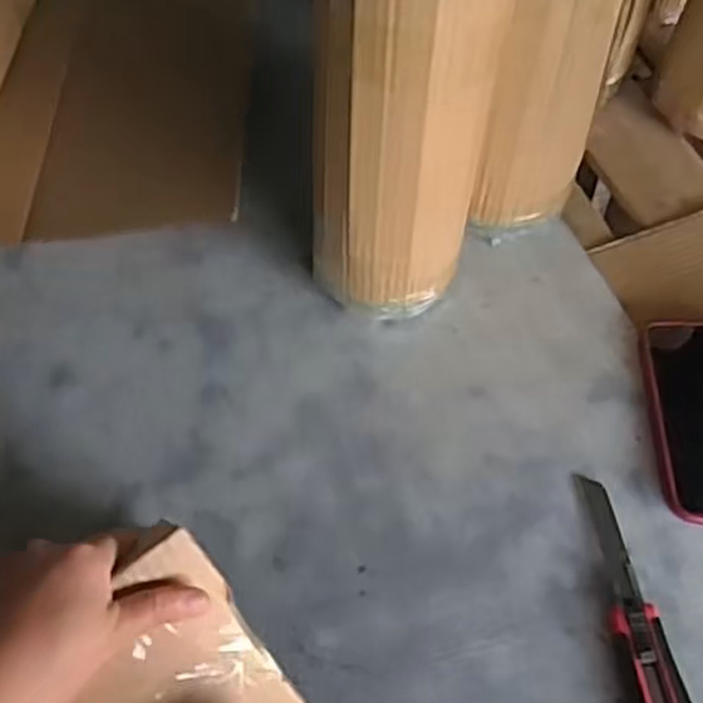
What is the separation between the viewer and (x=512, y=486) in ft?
2.030

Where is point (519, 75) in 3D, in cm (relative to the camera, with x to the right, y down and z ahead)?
(11.4, -18.7, 57.4)

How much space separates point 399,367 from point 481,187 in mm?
154

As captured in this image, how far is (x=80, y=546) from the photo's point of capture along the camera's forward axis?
0.396 m

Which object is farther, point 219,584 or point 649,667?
point 649,667

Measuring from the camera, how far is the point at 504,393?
657mm

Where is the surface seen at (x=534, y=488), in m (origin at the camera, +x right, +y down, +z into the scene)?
(0.131, 0.098, 0.617)

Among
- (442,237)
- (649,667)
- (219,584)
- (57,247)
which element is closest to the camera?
(219,584)

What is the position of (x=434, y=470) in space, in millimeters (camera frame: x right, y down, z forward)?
(61, 86, 626)

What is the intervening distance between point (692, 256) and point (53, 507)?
1.774 feet

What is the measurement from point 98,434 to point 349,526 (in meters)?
0.204

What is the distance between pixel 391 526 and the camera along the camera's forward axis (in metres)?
0.604

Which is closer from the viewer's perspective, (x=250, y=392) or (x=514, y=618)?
(x=514, y=618)

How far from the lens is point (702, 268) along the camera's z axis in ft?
2.308

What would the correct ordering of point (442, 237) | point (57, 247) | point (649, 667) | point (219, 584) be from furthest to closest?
1. point (57, 247)
2. point (442, 237)
3. point (649, 667)
4. point (219, 584)

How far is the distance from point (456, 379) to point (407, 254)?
11.5cm

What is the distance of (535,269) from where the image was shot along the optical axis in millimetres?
708

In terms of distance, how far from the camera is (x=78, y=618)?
1.232ft

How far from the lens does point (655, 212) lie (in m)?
0.743

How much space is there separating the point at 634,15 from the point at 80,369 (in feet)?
1.799

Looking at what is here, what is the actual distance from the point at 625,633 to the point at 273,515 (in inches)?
9.75

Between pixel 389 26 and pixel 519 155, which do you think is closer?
pixel 389 26

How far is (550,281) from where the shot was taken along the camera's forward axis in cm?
70.3
